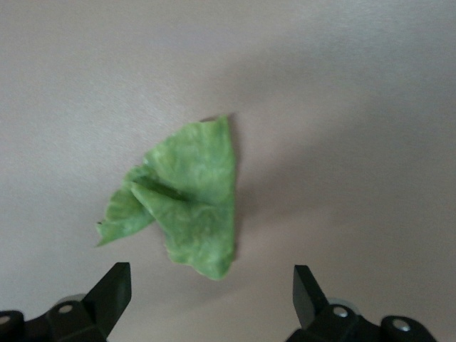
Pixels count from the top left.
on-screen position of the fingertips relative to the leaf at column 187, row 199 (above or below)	Below.
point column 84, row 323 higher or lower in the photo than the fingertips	Lower.
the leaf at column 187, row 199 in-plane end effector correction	Left 2.0 centimetres and up 4.1 centimetres.
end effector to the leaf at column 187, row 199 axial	3.6 centimetres.
